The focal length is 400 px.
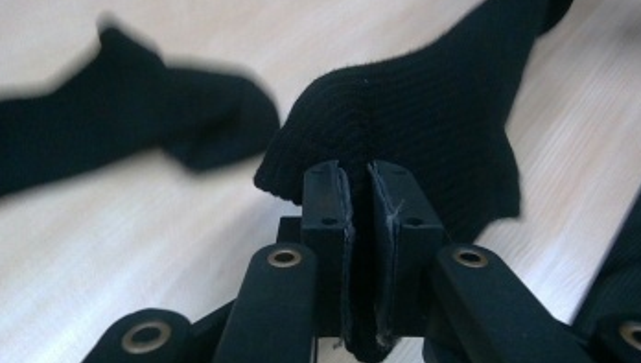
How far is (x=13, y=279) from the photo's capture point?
0.172 m

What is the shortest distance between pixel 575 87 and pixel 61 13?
1.158ft

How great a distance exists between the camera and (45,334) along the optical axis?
160 millimetres

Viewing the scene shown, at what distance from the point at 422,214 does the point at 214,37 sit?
23.6 centimetres

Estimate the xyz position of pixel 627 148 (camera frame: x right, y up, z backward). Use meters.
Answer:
(0.173, 0.019, -0.225)

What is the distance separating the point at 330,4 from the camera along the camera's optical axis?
297 mm

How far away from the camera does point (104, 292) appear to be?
17.0 centimetres

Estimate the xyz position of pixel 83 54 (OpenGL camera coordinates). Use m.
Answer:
(-0.154, 0.083, -0.258)

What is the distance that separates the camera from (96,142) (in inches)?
8.18

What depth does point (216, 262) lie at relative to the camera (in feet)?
0.591

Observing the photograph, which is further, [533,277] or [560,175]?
[560,175]

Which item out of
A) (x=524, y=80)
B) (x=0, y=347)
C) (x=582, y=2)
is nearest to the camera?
(x=0, y=347)

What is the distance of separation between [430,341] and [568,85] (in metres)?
0.240

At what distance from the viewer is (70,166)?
20.4cm

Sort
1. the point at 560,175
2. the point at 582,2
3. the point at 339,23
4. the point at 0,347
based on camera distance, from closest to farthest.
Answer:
the point at 0,347 → the point at 560,175 → the point at 339,23 → the point at 582,2

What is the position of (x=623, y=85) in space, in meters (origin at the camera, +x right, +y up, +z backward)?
(0.193, 0.061, -0.255)

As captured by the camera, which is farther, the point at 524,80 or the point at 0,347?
the point at 524,80

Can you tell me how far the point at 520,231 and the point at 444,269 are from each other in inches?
5.68

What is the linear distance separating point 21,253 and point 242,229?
0.100 metres

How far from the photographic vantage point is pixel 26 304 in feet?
0.546

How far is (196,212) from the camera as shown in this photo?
0.636 feet

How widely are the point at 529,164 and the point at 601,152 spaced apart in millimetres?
45

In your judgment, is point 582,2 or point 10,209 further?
point 582,2
